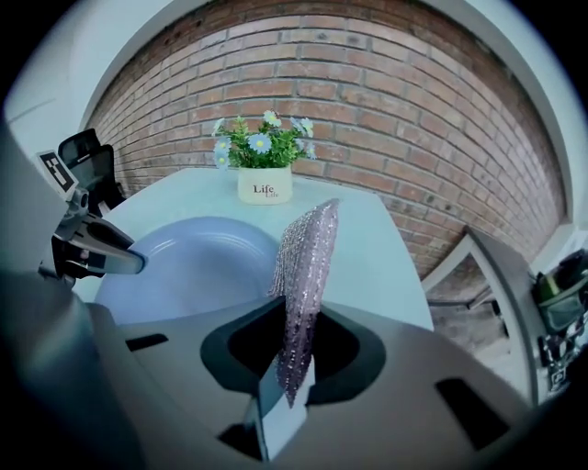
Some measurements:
What's the depth of the scrubber @ (308, 266) in this frame?
[A] 168 millimeters
[B] 79 millimeters
-> B
Report the depth value at the surface at (237, 205).
[A] 282 millimeters
[B] 187 millimeters
-> A
Where along the depth axis is the surface at (377, 219), counting from the camera?
[A] 288 millimeters
[B] 608 millimeters
-> A
